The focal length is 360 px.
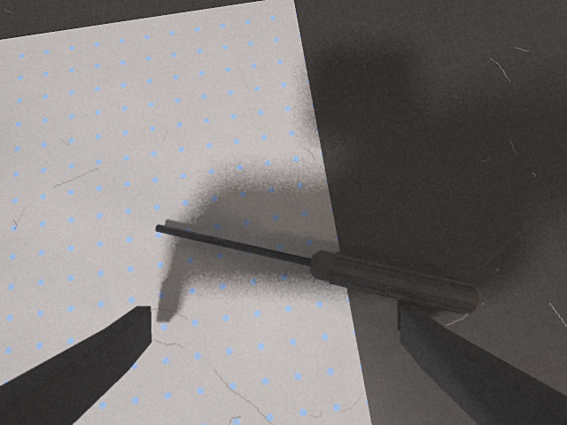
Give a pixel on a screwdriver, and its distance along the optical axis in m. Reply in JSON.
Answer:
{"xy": [366, 274], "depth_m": 0.155}

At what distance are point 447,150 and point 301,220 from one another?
0.084 metres

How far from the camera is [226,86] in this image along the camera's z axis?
196 millimetres

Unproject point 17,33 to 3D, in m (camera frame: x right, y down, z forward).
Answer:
(-0.158, -0.106, 0.210)

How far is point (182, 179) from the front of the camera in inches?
7.24

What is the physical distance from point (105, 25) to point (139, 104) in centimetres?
5.9

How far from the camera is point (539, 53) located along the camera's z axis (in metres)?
0.194

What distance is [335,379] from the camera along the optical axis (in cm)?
15.8

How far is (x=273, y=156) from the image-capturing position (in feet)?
0.607

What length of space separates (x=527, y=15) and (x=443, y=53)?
2.15 inches

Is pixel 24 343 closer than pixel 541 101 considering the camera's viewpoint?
Yes

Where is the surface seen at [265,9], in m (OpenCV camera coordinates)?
(-0.011, -0.119, 0.207)

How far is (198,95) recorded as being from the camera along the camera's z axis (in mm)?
195

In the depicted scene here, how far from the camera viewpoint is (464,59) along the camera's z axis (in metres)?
0.195

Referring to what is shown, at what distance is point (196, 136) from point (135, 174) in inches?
1.46

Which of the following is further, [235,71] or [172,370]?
[235,71]

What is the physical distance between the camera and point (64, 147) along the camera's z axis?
0.191 m
